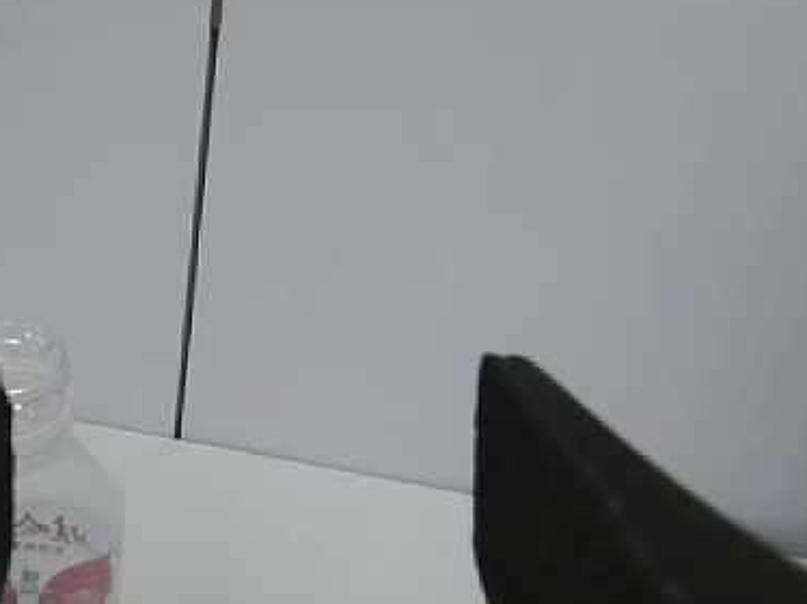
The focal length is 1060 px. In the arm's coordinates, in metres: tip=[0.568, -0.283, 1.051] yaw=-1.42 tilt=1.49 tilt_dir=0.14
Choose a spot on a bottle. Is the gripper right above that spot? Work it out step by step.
Bottle: pixel (48, 574)
Spot straight below the gripper: below the picture
Gap right in the picture ≈ -0.022 m
Gap up in the picture ≈ 0.090 m
Picture right, in the arm's axes = (cos(yaw), sin(yaw)) = (cos(-1.42), sin(-1.42)) = (0.150, -0.989)
Picture up, in the arm's axes = (-sin(yaw), cos(yaw)) = (0.989, 0.150)
Move = gap right × picture right + gap up × picture up = -0.022 × (0.150, -0.989) + 0.090 × (0.989, 0.150) = (0.086, 0.035) m
New position = tip + move = (0.568, -0.283) + (0.086, 0.035) = (0.654, -0.248) m
Length of the move = √(0.086² + 0.035²) = 0.093 m
Lined up (within 0.02 m)? 0.093 ≥ 0.02, so no
